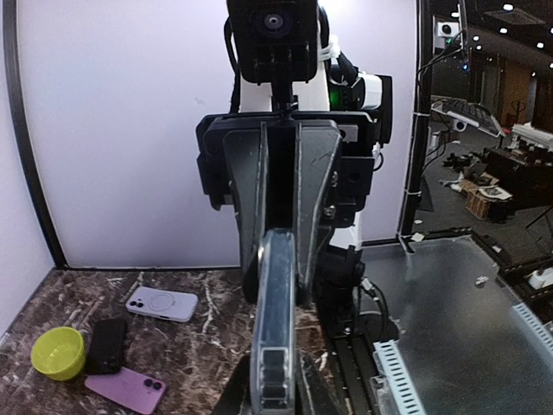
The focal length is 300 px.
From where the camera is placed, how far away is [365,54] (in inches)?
22.60

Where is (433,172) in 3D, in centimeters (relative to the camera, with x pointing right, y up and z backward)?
(225.8, 49.7, -364.3)

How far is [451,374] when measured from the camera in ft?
1.277

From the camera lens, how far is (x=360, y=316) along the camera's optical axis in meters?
0.543

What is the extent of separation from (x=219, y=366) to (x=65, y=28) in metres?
0.808

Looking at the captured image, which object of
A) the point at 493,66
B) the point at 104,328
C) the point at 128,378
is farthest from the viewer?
the point at 493,66

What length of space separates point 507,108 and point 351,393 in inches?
232.76

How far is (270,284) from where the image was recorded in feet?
0.280

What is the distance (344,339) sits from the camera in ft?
1.622

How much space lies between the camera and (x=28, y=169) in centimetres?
61.6

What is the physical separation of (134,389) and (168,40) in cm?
67.5

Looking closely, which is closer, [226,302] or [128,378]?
[128,378]

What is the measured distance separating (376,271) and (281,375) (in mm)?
664

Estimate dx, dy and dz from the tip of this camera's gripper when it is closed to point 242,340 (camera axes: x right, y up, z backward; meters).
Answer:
(-0.052, -0.188, -0.416)

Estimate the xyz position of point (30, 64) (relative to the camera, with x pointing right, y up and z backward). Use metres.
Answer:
(-0.613, 0.370, -0.524)

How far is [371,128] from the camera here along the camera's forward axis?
0.156 meters

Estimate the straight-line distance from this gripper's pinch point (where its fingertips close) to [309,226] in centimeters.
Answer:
5.4

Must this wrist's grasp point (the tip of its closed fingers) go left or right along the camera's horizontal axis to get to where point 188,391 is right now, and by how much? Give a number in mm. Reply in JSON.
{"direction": "left", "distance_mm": 133}

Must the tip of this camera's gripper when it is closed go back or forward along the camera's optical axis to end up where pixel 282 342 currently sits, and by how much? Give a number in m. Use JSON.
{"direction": "back", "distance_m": 0.025}

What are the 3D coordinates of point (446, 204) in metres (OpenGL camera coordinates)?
(1.879, 0.044, -2.771)

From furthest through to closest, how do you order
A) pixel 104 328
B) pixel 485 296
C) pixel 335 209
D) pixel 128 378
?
pixel 485 296, pixel 104 328, pixel 128 378, pixel 335 209

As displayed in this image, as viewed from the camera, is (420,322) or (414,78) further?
(414,78)

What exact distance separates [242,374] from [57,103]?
0.787 meters

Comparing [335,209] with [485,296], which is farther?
[485,296]

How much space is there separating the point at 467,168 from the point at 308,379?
155.65 inches

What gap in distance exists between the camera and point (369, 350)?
1.531ft

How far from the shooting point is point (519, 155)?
8.836 feet
